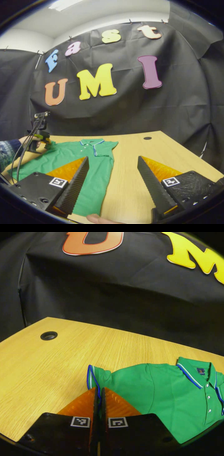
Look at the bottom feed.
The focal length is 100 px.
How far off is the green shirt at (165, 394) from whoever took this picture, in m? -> 0.159 meters
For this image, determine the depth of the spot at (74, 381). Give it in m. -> 0.169 meters
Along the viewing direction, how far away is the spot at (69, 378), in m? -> 0.172 meters
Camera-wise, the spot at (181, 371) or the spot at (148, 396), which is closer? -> the spot at (148, 396)
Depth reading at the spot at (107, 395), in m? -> 0.117 meters
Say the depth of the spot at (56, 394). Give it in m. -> 0.135 meters
